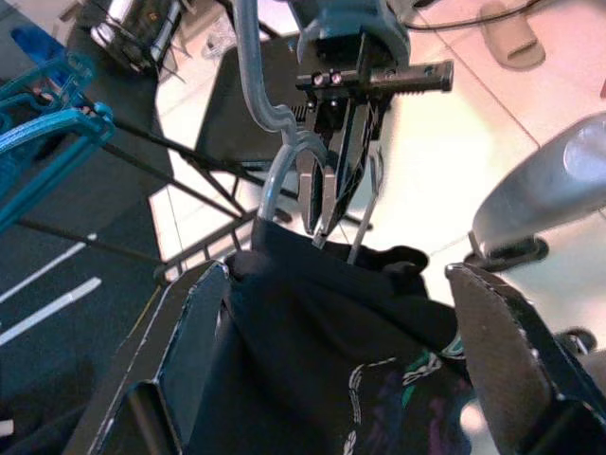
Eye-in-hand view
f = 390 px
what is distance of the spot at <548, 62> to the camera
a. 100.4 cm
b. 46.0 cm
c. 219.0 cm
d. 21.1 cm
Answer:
a
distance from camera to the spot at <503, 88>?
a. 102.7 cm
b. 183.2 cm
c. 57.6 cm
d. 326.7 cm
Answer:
a
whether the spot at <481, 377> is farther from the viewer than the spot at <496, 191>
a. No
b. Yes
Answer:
a
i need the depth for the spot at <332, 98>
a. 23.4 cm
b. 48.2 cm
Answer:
a
